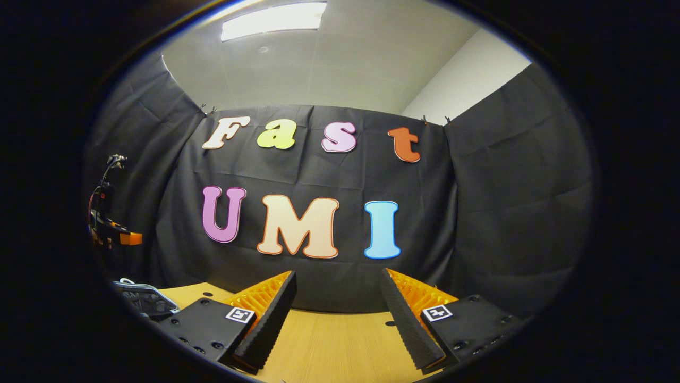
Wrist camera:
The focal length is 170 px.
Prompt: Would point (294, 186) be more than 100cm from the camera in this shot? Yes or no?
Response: no

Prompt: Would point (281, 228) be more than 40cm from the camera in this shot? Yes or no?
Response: yes

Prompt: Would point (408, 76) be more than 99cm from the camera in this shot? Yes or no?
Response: yes

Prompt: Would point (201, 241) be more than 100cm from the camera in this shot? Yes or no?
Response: no

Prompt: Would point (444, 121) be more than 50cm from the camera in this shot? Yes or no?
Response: yes

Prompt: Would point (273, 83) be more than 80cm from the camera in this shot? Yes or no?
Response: yes

